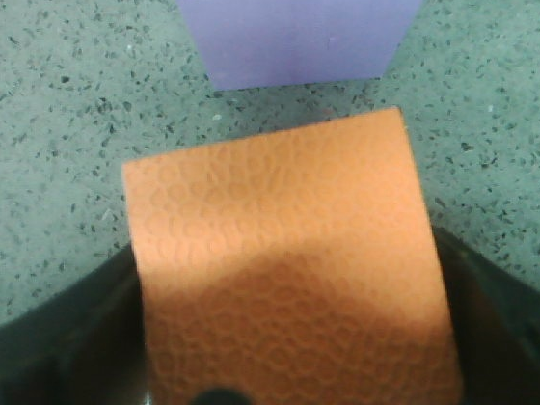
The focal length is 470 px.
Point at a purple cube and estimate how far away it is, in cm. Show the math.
Location: (279, 13)
Endpoints: (183, 15), (414, 15)
Apparent size = 414 - 183 = 231 px
Real size ≈ 5.7 cm
Depth = focal length × real size / apparent size = 470 × 5.7 / 231 = 11.6 cm
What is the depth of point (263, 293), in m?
0.09
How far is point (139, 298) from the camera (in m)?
0.09
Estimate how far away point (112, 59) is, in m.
0.17
